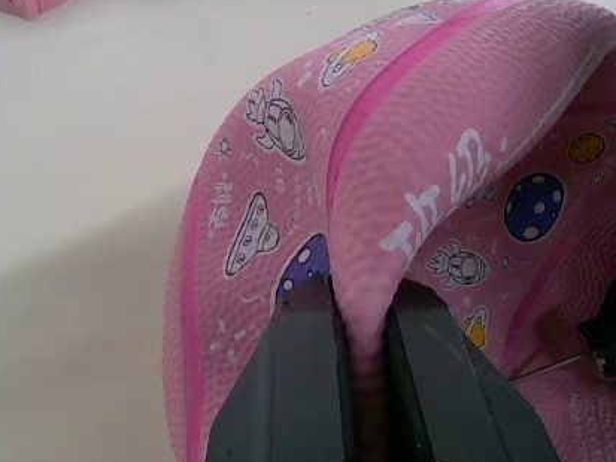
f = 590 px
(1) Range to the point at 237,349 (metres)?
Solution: 0.117 m
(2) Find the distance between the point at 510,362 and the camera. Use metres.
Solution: 0.169 m
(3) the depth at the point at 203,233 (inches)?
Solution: 5.4 in
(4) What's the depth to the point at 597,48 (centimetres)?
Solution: 11.2 cm
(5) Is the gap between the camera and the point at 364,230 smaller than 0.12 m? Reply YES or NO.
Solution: YES
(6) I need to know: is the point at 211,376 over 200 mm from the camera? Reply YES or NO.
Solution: NO
